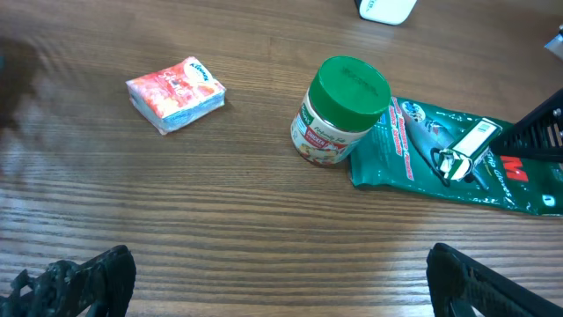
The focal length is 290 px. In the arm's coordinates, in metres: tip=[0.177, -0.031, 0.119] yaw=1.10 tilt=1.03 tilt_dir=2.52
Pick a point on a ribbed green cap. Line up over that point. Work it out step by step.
Ribbed green cap: pixel (348, 91)
Going straight down, the gripper lands at: (234, 299)
Offset right in the image ≈ 0.068 m
Offset up in the image ≈ 0.146 m
Image right, in the arm's axes = (cos(yaw), sin(yaw)) = (cos(1.10), sin(1.10)) = (0.454, 0.891)
Image up, in the arm's axes = (-sin(yaw), cos(yaw)) = (-0.891, 0.454)
Move = offset right × image right + offset up × image up = 0.068 × (0.454, 0.891) + 0.146 × (-0.891, 0.454) = (-0.099, 0.127) m
New position = tip + move = (0.177, -0.031) + (-0.099, 0.127) = (0.078, 0.096) m
Distance to move = √((-0.099)² + 0.127²) = 0.161 m
Lined up already (within 0.02 m)? 0.161 ≥ 0.02, so no
